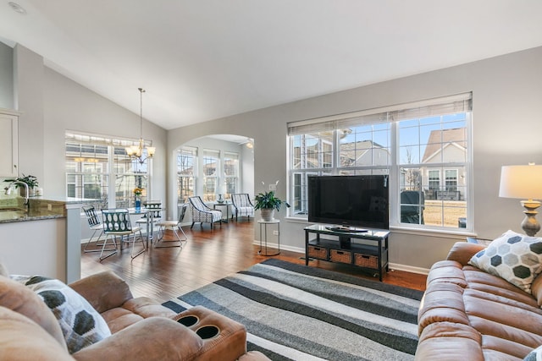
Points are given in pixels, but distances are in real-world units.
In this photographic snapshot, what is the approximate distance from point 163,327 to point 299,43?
328 cm

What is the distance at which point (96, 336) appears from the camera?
1066mm

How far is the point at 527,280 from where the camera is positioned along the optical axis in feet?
6.22

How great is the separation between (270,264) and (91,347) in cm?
305

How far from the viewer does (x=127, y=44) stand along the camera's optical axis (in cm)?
376

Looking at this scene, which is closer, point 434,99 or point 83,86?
point 434,99

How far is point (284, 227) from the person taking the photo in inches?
185

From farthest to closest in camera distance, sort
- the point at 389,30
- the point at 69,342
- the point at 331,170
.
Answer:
the point at 331,170 → the point at 389,30 → the point at 69,342

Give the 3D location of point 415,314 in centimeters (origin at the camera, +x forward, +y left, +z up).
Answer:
(238, -134, -125)

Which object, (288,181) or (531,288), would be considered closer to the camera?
(531,288)

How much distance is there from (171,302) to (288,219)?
2.46 metres

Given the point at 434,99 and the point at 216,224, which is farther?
the point at 216,224

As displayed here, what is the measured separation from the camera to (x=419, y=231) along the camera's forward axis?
11.4 feet

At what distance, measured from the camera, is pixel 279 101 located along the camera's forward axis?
15.1 feet

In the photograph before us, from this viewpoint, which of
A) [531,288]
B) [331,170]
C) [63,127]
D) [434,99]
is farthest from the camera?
[63,127]

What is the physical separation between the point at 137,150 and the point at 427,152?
16.0 feet

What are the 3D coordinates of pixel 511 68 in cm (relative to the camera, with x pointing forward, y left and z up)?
(294, -276, 129)

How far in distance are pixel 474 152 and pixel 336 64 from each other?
205cm

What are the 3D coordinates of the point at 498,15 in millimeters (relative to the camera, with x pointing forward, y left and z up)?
(2502, -2222, 1614)

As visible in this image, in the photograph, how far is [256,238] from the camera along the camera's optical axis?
5.15 meters

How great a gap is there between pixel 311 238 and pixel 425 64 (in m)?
2.98

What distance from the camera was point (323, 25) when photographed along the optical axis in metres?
2.90

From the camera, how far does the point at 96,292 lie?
160cm
